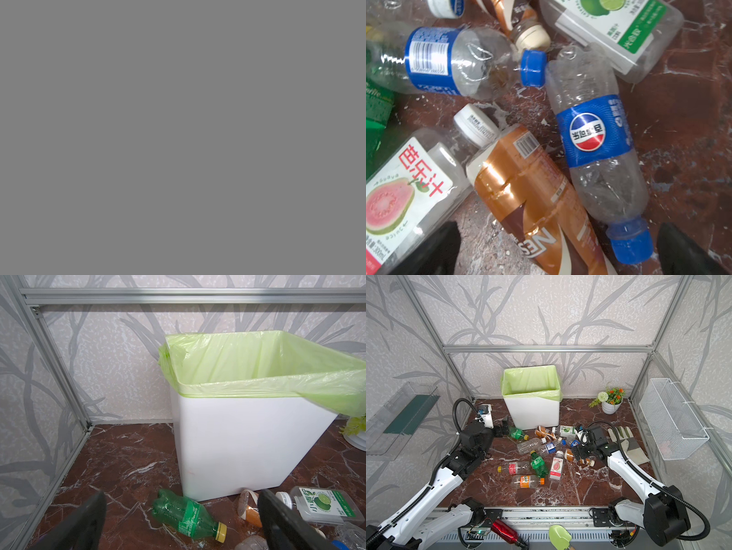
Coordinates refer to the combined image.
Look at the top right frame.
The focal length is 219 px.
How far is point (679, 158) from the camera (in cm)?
20.3
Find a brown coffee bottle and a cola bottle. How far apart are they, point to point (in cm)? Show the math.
Brown coffee bottle: pixel (531, 197), depth ≈ 14.9 cm
Cola bottle: pixel (595, 140), depth ≈ 15.8 cm
Gap in the image plane ≈ 5.7 cm
Depth gap = 15.8 − 14.9 = 0.9 cm
Straight-line distance = √(gap in the image plane² + depth gap²) = √(5.7² + 0.9²) = 5.8 cm
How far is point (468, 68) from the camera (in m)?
0.176
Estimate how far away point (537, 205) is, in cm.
14.9
